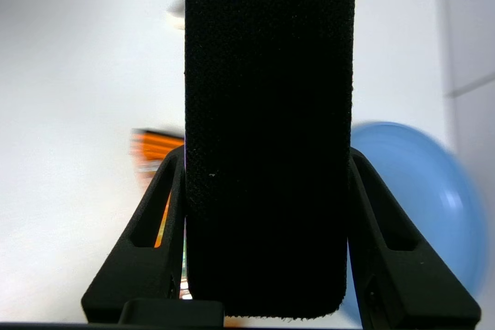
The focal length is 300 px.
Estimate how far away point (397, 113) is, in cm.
35.6
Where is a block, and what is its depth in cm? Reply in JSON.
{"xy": [267, 138], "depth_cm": 9.0}
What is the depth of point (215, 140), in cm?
9.1
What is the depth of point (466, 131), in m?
0.335
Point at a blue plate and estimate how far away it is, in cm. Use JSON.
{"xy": [422, 198], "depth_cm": 32.9}
